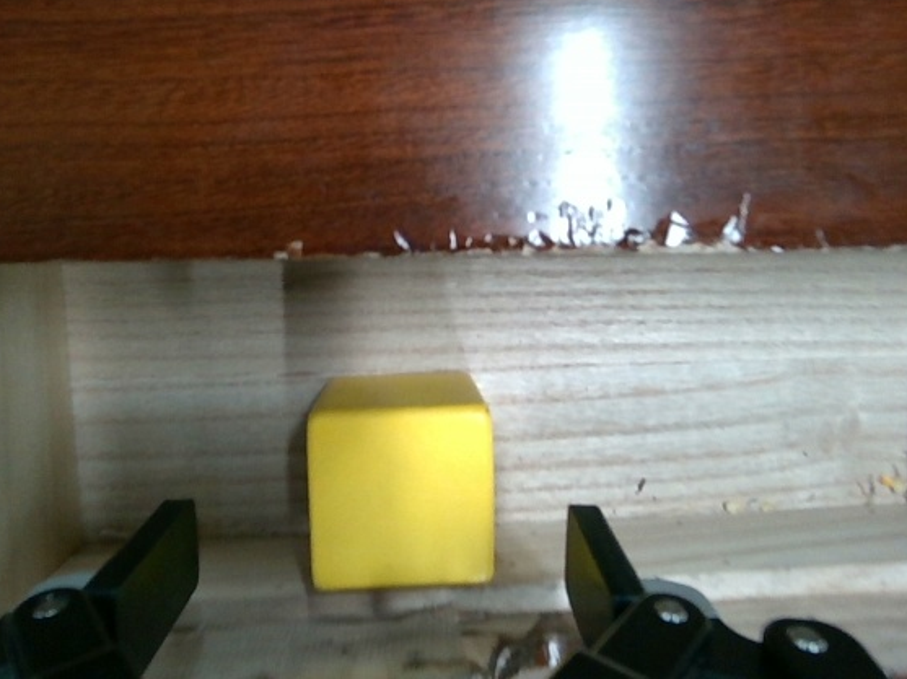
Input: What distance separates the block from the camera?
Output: 17 centimeters
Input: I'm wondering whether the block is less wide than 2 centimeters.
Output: no
